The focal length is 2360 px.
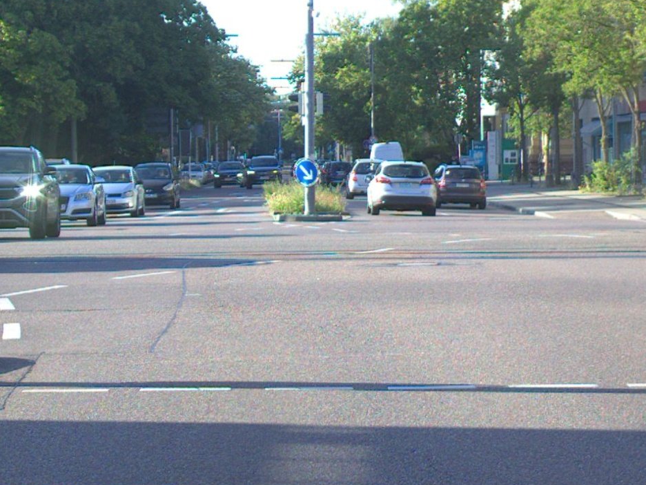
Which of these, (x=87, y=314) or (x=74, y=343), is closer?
(x=74, y=343)

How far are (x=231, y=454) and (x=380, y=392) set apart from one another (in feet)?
8.49

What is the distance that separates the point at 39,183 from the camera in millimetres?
38377

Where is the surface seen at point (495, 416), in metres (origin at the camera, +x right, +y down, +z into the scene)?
(0.91, 0.91, 12.55)

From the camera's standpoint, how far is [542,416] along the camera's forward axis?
12.5 m

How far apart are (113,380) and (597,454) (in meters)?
4.20

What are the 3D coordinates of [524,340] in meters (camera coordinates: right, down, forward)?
(1.41, 0.68, 16.57)

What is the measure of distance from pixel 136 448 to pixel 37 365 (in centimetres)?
425

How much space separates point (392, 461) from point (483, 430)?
114cm

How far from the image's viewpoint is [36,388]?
1400 cm

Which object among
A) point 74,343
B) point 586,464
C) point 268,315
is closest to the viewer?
point 586,464

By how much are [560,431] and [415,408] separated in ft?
3.97

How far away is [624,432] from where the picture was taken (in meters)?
11.9

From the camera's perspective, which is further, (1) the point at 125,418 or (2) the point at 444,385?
(2) the point at 444,385

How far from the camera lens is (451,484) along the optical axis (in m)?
10.3

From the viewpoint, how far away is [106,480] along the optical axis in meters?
10.4

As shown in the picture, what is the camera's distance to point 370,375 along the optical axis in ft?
47.7

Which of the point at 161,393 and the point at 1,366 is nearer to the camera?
the point at 161,393

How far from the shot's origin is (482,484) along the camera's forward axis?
10.2 m

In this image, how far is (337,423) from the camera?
40.2ft

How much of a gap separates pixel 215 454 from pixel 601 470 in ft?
5.93

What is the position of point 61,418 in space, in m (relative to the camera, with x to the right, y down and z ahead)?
(-1.39, 0.92, 12.57)

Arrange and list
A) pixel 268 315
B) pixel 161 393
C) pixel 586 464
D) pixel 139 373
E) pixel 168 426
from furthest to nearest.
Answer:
pixel 268 315, pixel 139 373, pixel 161 393, pixel 168 426, pixel 586 464
